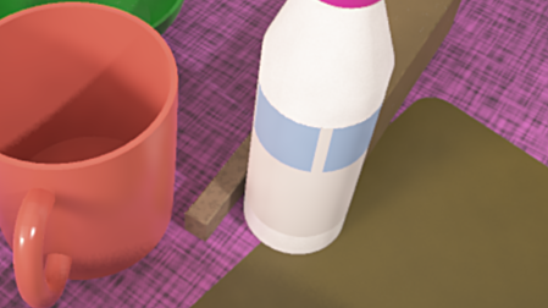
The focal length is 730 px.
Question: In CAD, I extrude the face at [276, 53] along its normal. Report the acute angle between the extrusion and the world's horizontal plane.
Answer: approx. 20°

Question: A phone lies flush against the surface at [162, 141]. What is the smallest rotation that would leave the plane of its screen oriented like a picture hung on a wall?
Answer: approx. 1°

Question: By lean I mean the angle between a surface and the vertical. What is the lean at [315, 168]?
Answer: approx. 0°

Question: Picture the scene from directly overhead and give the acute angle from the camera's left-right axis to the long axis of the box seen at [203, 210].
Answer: approx. 59°

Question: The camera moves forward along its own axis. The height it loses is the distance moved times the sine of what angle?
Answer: approx. 53°

